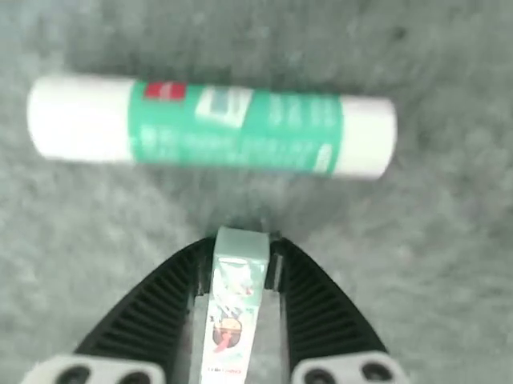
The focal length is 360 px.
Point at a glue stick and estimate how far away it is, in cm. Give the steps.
Position in the image: (212, 126)
Edge pixels: (27, 113), (395, 142)
Apparent size = sqrt((395 - 27)^2 + (142 - 113)^2) = 369 px
Physical size: about 8.9 cm
Distance from the camera = focal length * physical size / apparent size = 360 * 8.9 / 369 = 8.7 cm
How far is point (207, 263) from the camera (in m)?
0.12
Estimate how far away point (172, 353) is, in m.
0.08
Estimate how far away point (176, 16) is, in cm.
8.9
